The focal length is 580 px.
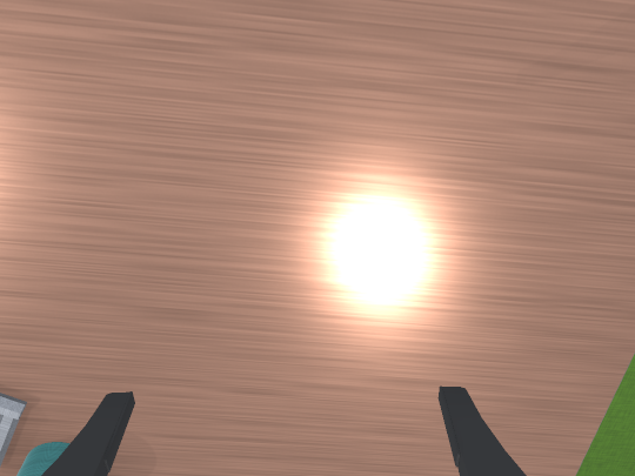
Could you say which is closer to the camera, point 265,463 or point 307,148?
point 307,148

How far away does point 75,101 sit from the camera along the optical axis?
218 millimetres

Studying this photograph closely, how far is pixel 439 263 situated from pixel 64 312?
171 mm

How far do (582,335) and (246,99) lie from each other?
19.1 cm

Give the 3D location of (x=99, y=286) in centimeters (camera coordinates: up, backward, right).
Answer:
(-2.1, -25.7, -9.7)

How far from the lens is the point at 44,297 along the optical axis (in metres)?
0.259

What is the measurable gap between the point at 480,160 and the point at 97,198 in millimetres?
156

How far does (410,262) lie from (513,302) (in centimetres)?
5.4

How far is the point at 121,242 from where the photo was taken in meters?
0.247

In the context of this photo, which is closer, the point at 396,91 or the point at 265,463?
the point at 396,91

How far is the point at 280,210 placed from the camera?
0.241 m

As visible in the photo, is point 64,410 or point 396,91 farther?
point 64,410

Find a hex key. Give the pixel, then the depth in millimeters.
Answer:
(2, 427), 286 millimeters

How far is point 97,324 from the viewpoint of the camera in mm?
267

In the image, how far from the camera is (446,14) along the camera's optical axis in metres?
0.206

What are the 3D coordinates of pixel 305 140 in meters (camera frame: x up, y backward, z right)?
(0.038, -0.227, -0.005)

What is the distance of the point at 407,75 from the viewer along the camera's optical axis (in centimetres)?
21.6

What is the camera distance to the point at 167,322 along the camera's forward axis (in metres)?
0.267
